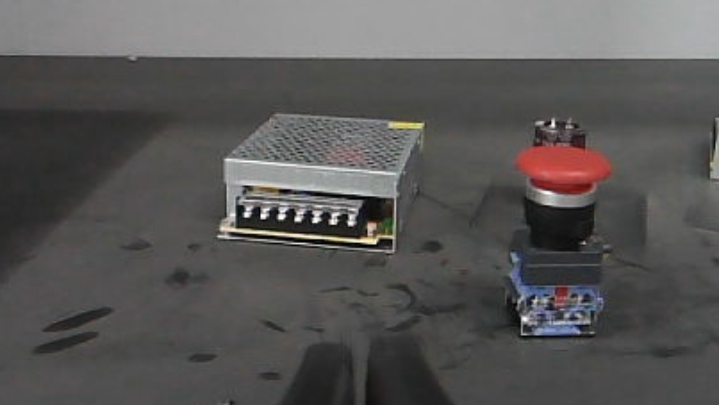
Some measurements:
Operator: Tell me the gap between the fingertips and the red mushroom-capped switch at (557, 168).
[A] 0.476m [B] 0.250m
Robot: B
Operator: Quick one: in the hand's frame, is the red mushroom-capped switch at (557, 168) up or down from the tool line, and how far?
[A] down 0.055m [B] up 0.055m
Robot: A
